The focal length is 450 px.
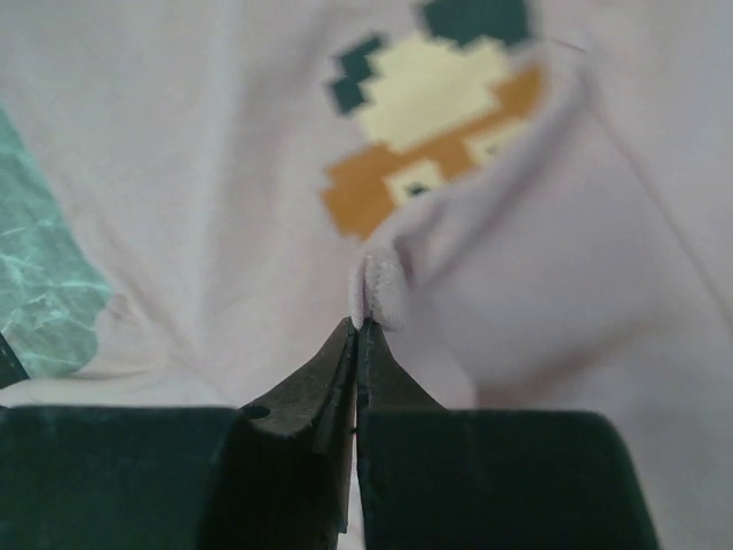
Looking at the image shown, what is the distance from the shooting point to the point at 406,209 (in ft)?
0.579

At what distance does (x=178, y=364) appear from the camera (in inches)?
9.95

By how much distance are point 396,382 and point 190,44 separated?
0.561 feet

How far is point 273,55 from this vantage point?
175mm

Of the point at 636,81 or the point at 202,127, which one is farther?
the point at 202,127

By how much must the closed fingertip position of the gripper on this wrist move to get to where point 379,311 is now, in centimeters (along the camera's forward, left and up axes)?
(1.4, -0.7, 0.5)

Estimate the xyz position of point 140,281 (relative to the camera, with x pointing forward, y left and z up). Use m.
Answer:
(0.241, 0.126, -0.005)

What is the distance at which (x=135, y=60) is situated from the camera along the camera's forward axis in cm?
19.6

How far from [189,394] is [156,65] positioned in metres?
0.172

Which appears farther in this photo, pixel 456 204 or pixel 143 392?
pixel 143 392

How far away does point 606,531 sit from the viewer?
0.029 m

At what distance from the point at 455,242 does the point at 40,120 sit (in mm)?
217

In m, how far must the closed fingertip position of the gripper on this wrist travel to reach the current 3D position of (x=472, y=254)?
0.055

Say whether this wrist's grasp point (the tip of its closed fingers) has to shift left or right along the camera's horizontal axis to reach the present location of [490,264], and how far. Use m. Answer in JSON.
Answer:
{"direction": "right", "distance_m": 0.049}

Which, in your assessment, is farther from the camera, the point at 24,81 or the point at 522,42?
the point at 24,81

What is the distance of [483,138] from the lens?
0.528ft

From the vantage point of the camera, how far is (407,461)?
0.031m

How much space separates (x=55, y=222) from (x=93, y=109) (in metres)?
0.075

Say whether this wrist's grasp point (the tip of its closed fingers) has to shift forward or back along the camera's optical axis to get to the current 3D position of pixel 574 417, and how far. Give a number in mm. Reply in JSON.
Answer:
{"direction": "back", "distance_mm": 115}

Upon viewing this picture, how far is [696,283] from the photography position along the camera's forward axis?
0.506 ft

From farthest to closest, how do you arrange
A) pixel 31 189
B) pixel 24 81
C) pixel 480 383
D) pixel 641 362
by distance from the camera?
pixel 31 189, pixel 24 81, pixel 480 383, pixel 641 362

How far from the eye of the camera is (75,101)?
0.704ft

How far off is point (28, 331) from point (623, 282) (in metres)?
0.341

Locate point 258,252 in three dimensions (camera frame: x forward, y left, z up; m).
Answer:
(0.209, 0.054, 0.009)

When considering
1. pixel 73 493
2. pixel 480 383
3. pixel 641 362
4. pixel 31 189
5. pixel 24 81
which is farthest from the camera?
pixel 31 189

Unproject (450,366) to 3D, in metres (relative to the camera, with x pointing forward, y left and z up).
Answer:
(0.190, -0.032, -0.039)
